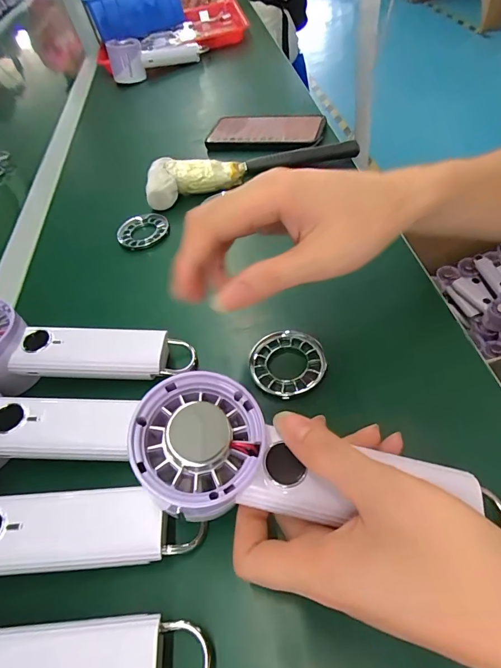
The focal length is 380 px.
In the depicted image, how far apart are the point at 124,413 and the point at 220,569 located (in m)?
0.115

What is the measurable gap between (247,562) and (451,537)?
0.089 metres

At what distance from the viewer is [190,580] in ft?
0.728

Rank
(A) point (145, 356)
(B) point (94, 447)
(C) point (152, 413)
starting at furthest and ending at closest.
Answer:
(A) point (145, 356) > (B) point (94, 447) > (C) point (152, 413)

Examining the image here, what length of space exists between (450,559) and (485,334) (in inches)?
42.23

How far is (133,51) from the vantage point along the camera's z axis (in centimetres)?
71.3

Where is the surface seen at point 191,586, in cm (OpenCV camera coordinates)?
(-3.4, 14.6, 22.0)

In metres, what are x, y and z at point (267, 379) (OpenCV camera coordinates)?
(0.013, 0.034, 0.286)

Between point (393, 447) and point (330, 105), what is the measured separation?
9.168 feet

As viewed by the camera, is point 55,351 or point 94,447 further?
point 55,351

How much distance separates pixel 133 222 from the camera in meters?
0.436

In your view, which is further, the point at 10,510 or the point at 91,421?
the point at 91,421

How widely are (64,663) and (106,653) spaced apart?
0.75 inches

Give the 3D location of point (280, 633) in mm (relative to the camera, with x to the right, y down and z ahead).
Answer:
(16, 160, 203)

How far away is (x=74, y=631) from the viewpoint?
187 millimetres

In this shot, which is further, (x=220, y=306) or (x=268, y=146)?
(x=268, y=146)

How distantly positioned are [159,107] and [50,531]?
2.523 ft

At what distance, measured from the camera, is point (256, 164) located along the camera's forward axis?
1.492ft

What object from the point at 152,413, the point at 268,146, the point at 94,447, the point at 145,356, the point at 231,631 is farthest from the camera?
the point at 268,146

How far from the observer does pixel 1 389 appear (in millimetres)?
298

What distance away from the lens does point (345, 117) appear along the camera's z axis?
7.634 feet

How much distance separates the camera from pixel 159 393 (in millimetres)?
185

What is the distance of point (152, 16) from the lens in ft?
2.680
